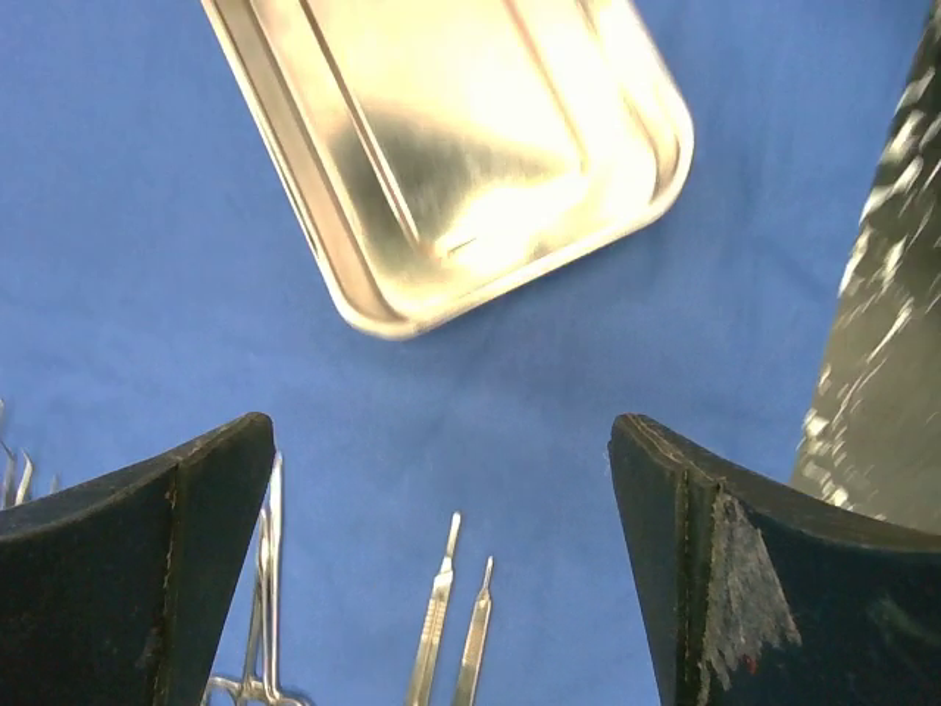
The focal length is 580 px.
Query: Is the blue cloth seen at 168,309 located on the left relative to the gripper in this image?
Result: Yes
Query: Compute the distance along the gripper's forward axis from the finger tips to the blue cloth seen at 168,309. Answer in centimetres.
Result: 13.9 centimetres
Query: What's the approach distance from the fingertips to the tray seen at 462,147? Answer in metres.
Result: 0.175 metres
